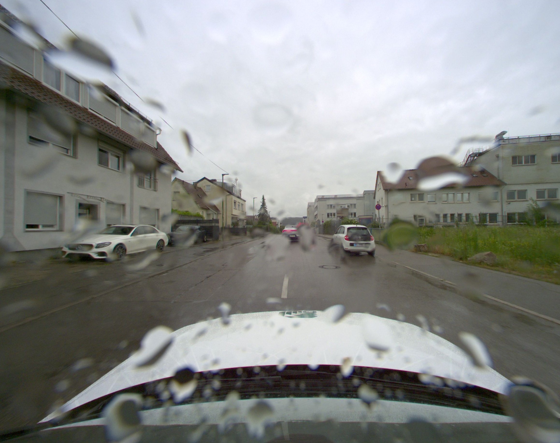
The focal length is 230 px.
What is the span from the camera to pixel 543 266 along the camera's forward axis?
6.95m

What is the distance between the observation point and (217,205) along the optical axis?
39112 millimetres

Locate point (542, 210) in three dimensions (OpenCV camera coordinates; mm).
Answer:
(36358, -1479, 30133)

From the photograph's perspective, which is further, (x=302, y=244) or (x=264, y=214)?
(x=264, y=214)

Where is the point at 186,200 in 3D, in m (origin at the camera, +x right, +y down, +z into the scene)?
(-12.14, -2.67, 31.40)

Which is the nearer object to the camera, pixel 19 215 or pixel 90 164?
pixel 19 215

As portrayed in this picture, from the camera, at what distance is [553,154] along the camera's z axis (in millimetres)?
29988

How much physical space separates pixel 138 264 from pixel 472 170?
46.0m

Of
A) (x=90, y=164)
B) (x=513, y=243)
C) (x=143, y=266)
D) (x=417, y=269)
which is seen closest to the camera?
(x=417, y=269)

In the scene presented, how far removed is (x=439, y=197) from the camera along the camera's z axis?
33649mm

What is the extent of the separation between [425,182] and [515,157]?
11.9 m

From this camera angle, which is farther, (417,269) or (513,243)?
(513,243)

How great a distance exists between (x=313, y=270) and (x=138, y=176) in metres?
14.1

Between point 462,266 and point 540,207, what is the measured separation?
36.5 meters

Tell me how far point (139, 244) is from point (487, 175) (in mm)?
44996

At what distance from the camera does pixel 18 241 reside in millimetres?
9253

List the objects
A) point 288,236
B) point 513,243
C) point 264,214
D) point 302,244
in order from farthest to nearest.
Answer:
point 264,214 > point 288,236 > point 302,244 > point 513,243

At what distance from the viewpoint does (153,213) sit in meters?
17.8

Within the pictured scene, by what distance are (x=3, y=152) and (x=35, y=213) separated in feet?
7.69

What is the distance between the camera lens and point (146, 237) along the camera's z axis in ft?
38.5

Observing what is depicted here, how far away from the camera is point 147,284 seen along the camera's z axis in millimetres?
6422

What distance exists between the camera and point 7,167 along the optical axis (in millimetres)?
8988

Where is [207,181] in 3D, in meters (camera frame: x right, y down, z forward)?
(-11.72, -6.40, 39.33)
